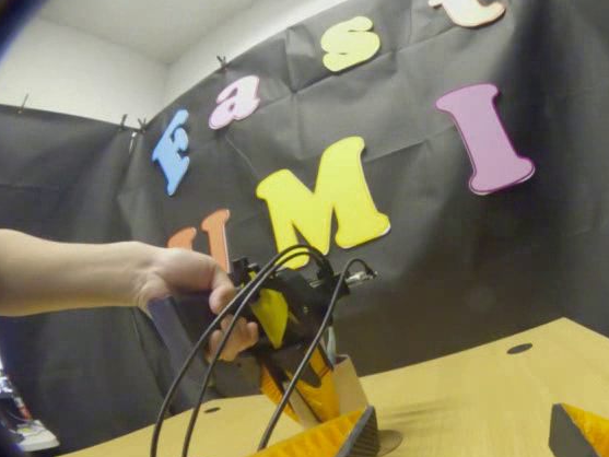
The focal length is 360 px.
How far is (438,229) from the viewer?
28.96 inches

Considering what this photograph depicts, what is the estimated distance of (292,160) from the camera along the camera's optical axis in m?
1.061

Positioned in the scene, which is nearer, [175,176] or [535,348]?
[535,348]

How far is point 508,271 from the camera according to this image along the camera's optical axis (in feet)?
2.131

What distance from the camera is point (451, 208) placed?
2.370ft

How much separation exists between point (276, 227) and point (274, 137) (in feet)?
1.129

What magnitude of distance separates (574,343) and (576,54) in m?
0.799

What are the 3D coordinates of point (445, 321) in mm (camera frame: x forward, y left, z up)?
(719, -309, -242)

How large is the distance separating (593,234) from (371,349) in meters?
0.604

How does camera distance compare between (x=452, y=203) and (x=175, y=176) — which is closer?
(x=452, y=203)

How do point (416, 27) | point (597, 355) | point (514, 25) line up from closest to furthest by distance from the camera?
point (597, 355) < point (514, 25) < point (416, 27)

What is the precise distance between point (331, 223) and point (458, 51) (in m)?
0.644

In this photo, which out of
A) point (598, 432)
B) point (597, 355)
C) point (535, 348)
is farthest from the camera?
point (535, 348)

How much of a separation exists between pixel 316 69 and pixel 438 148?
0.613 meters

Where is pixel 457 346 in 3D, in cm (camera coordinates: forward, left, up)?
(70.0, -33.2, -30.7)

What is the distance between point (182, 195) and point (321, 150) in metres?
0.672

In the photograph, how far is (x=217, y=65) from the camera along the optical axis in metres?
1.555

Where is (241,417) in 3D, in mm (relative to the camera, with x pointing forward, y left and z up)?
(751, 211, -496)

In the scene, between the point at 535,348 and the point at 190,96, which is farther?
the point at 190,96

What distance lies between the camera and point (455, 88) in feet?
2.538

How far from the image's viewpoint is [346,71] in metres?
1.043

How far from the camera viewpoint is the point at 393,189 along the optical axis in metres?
0.831

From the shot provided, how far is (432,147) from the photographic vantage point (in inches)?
30.66
